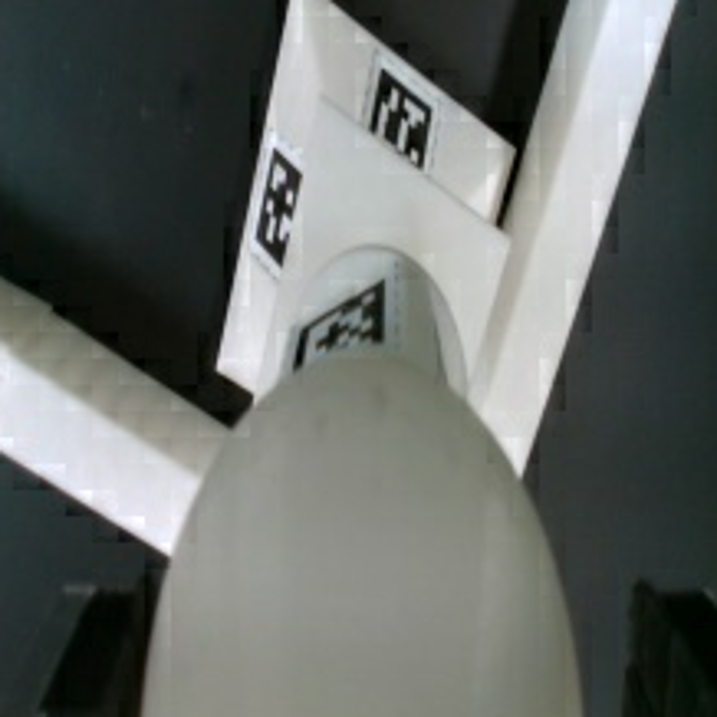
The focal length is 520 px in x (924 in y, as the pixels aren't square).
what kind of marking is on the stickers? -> black and white square codes
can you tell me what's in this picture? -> a big smooth rounded pale object in front of a white structure with coded stickers and white beams, all over a dark surface.
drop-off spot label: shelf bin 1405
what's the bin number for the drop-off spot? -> bin 1405
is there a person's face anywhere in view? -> no, there's no face in view.
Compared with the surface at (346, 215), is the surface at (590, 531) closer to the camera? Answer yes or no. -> No
